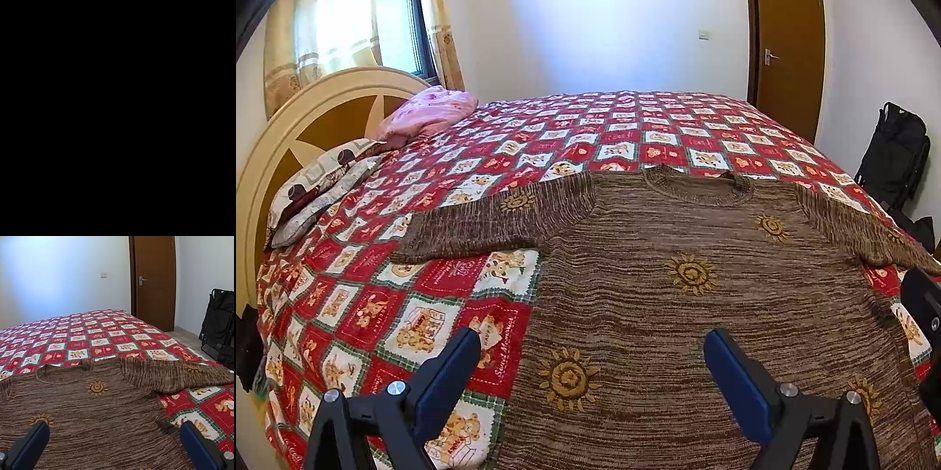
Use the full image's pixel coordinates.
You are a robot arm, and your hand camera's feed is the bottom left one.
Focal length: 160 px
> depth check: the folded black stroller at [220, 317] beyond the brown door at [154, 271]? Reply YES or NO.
NO
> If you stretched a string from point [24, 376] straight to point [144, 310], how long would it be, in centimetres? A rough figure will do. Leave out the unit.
239
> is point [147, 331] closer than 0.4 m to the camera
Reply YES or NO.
NO
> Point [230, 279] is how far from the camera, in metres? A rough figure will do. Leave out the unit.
1.44
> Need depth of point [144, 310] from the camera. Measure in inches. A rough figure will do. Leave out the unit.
101
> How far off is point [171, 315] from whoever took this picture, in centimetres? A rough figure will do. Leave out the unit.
275
